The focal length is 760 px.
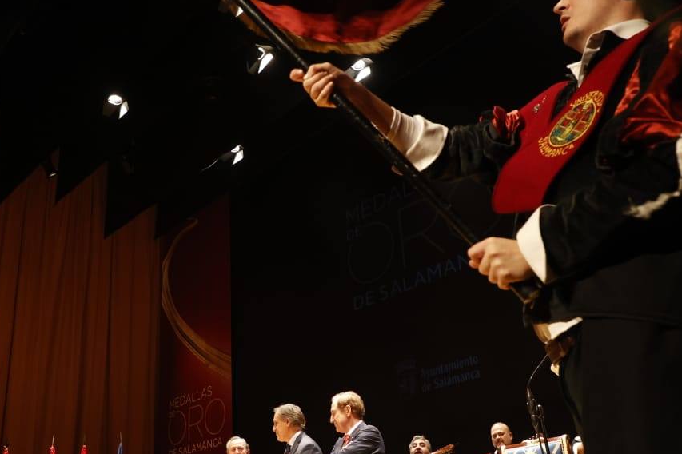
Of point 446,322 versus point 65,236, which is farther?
point 65,236

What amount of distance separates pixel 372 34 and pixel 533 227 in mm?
808

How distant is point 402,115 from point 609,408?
76cm

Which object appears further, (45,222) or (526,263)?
(45,222)

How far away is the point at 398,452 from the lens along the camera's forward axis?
7.31m

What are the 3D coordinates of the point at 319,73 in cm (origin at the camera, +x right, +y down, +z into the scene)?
(-4, -29, 143)

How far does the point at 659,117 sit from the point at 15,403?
10.4m

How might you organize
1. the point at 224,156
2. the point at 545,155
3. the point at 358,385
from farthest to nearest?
1. the point at 224,156
2. the point at 358,385
3. the point at 545,155

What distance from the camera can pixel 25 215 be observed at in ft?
36.0

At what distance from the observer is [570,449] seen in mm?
4208

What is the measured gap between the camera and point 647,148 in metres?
1.04

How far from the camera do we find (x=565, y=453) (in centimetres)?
408

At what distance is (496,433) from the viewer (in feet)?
20.2

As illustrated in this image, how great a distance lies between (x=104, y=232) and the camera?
11712 mm

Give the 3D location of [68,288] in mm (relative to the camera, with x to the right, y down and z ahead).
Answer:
(-4035, 915, 11048)

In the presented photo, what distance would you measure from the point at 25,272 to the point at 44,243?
1.73ft

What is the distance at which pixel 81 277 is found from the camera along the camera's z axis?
441 inches

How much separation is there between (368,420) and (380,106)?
21.9ft

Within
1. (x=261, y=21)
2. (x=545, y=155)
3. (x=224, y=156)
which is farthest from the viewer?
(x=224, y=156)

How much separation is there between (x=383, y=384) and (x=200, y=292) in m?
4.17

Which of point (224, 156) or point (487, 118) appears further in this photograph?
point (224, 156)

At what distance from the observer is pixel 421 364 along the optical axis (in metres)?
7.36

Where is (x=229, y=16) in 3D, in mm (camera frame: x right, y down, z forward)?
(-1101, -2065, 7463)
